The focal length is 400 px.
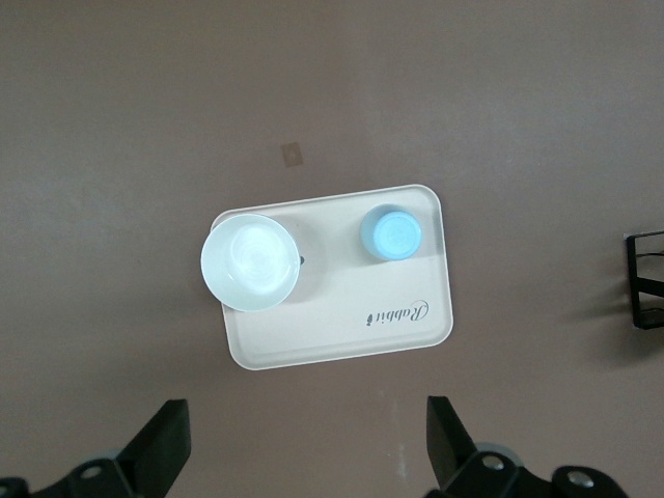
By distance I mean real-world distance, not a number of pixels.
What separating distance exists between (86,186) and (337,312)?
37.3 cm

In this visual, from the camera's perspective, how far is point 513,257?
0.546 m

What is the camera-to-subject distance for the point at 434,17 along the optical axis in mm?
511

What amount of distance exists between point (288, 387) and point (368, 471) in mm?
169

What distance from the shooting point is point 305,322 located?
0.550 m

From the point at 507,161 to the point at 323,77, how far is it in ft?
0.876

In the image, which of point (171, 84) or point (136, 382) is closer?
point (171, 84)

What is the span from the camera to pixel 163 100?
1.695 feet

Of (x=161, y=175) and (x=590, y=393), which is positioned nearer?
(x=161, y=175)

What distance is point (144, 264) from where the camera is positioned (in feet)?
1.767

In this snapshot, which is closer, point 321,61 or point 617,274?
point 321,61

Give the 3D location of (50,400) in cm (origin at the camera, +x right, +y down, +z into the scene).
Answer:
(-39.8, 20.6, 55.6)

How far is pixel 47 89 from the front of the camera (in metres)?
0.514

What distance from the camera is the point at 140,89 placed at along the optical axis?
51.5cm

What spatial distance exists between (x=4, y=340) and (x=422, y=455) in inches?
23.75

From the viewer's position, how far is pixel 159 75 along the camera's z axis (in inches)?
20.22

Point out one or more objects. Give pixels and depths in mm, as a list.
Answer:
- white bowl (249, 263): 526 mm
- tray (342, 332): 552 mm

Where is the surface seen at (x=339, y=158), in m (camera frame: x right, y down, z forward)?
(0.006, -0.125, 0.528)
